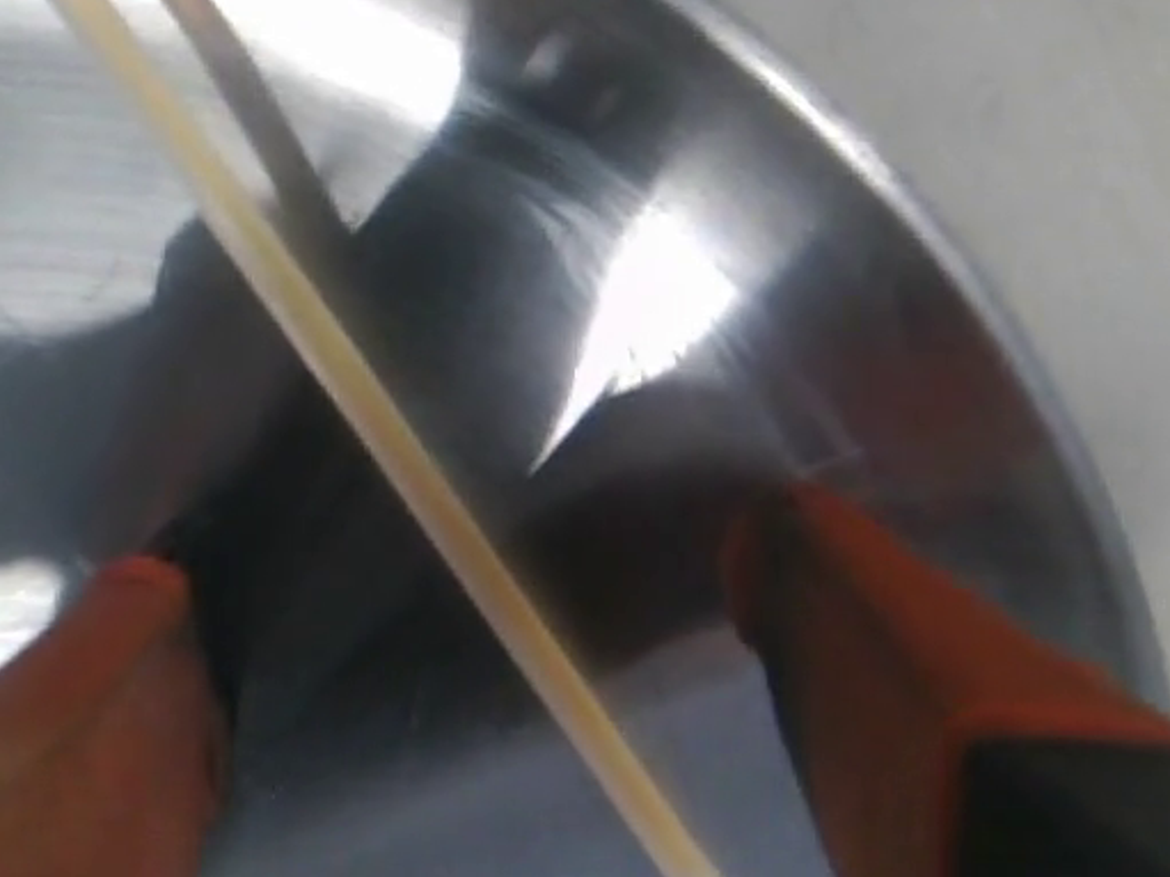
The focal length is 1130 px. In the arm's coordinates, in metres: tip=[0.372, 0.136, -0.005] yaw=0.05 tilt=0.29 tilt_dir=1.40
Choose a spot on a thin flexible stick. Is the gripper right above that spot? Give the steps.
Thin flexible stick: at (536, 646)
Going straight down, the gripper lands at: (498, 572)
Offset right in the image ≈ 0.005 m
Offset up in the image ≈ -0.009 m
Image right, in the arm's axes = (cos(yaw), sin(yaw)) = (cos(0.05), sin(0.05)) = (0.999, 0.050)
Image up, in the arm's axes = (-sin(yaw), cos(yaw)) = (-0.050, 0.999)
Move = offset right × image right + offset up × image up = 0.005 × (0.999, 0.050) + (-0.009) × (-0.050, 0.999) = (0.005, -0.009) m
Target = tip + move = (0.372, 0.136) + (0.005, -0.009) = (0.377, 0.127) m
Distance to move = √(0.005² + (-0.009)²) = 0.010 m
Lined up (within 0.02 m)? 0.010 < 0.02, so yes
